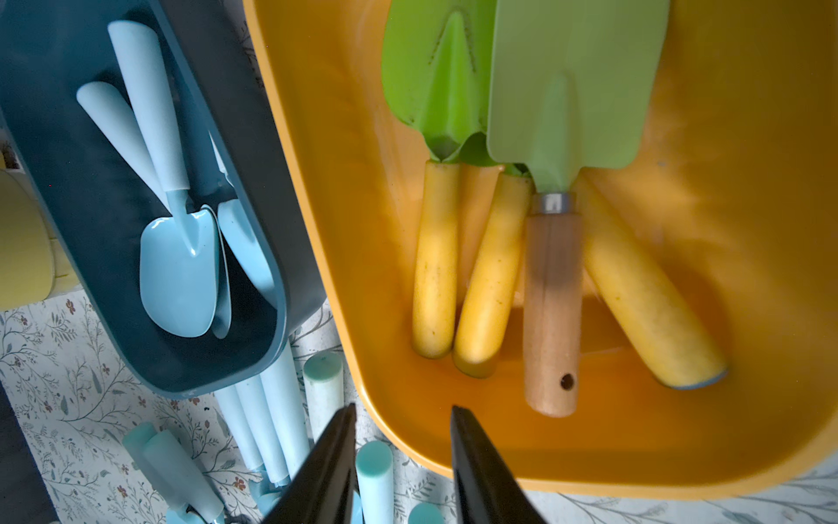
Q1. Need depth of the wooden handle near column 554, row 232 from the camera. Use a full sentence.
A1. From the lens, the wooden handle near column 554, row 232 is about 11.9 cm away.

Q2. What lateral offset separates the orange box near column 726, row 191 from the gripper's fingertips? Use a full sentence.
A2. Centering the tool tip on the orange box calls for a sideways translation of 11.9 cm right.

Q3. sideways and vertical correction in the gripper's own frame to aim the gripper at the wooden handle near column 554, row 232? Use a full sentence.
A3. In the gripper's own frame, pointing the fingers straight at the wooden handle near column 554, row 232 calls for a shift of 5.9 cm right and 4.3 cm up.

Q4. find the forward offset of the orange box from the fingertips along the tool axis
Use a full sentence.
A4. The orange box lies ahead of the gripper tips, along the gripper axis, by 4.6 cm.

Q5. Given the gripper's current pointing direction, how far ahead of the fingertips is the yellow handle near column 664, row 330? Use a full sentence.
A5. Along where the gripper points, the separation between its tips and the yellow handle near column 664, row 330 is 2.9 cm.

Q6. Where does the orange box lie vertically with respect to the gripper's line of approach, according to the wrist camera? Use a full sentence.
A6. In the wrist camera image, the vertical offset of the orange box from the gripper's pointing line is 5.9 cm up.

